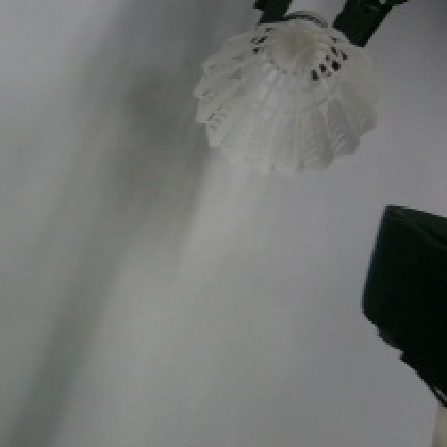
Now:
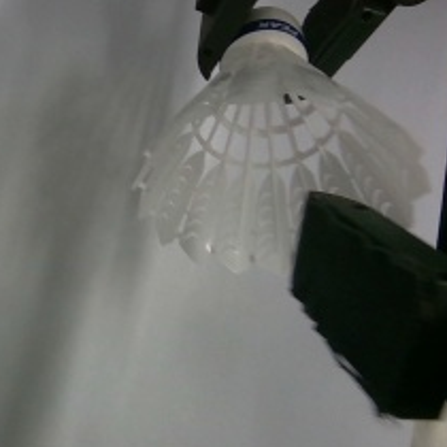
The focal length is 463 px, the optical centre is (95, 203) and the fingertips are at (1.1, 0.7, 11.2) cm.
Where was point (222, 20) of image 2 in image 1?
[269, 11]
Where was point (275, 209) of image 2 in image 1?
[294, 138]
